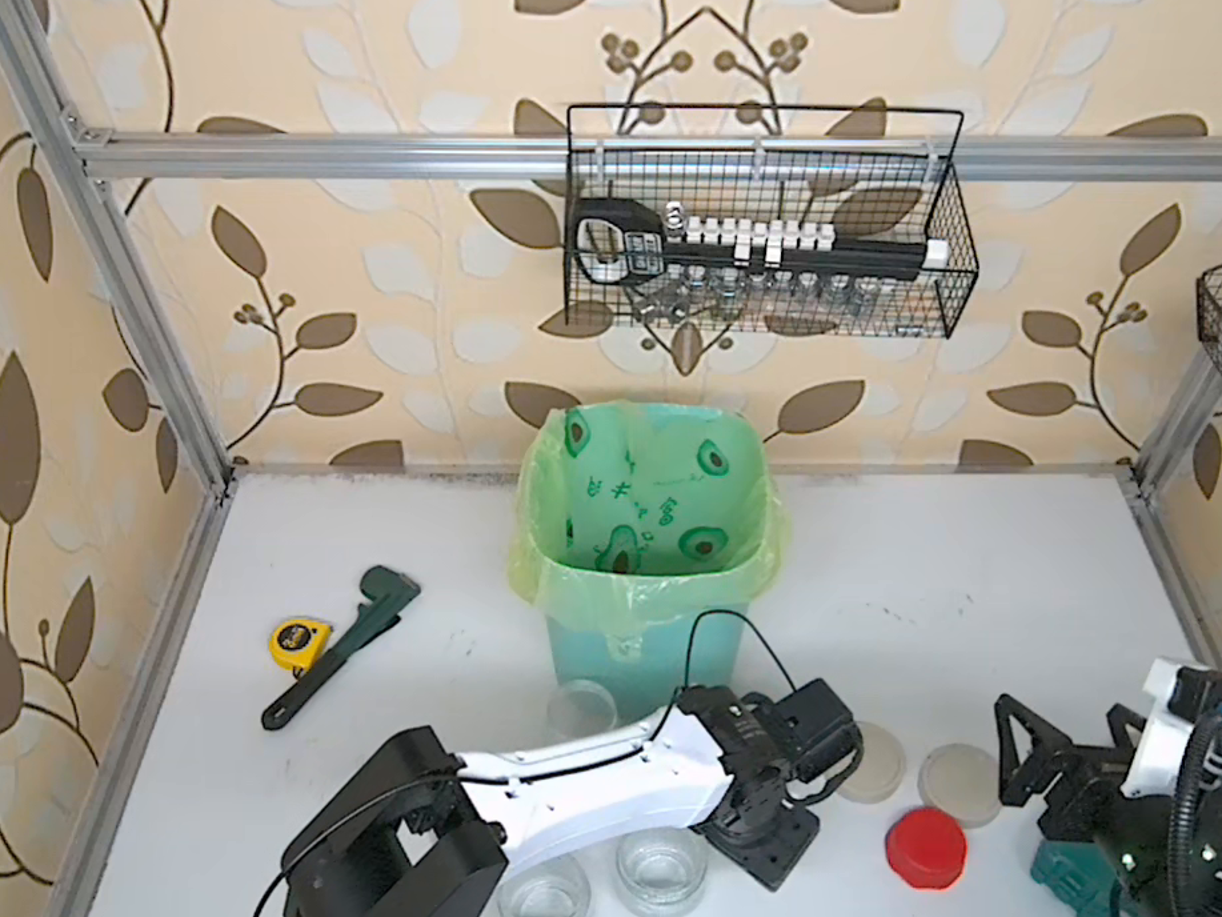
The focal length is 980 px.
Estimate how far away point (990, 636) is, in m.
1.080
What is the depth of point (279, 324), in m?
1.100
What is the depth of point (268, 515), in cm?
122.0
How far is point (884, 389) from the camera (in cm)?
116.2
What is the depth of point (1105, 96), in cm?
89.7
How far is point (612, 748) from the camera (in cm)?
57.2
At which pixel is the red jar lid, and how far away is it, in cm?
(926, 847), 90.0 cm
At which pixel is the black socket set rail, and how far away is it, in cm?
(632, 239), 84.0 cm
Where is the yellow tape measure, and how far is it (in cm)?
(295, 643), 103.6 cm
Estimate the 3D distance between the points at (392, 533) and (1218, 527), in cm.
99.3
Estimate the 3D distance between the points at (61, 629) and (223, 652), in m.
0.162
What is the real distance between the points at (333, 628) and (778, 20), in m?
0.738
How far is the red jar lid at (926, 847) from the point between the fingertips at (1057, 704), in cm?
23.8
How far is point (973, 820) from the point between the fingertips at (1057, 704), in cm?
23.5
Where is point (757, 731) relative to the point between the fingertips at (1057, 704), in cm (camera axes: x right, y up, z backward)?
-23.2, -0.6, 8.1
